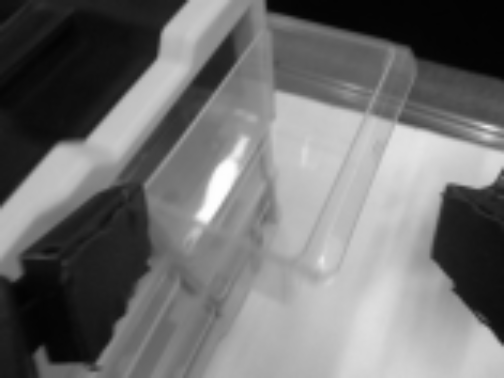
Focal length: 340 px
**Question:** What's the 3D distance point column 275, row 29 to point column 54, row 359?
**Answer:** 17.4 cm

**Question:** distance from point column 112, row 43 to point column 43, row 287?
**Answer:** 13.2 cm

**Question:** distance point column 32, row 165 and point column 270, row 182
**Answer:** 23.7 cm

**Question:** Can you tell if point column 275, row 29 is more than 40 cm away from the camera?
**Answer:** No

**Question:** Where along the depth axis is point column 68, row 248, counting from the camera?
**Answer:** 6.5 cm

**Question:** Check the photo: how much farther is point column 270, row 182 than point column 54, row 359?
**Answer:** 26.7 cm

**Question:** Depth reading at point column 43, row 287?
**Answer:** 6.3 cm

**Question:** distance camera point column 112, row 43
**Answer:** 16.0 cm

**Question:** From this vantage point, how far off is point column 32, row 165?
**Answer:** 11.8 cm

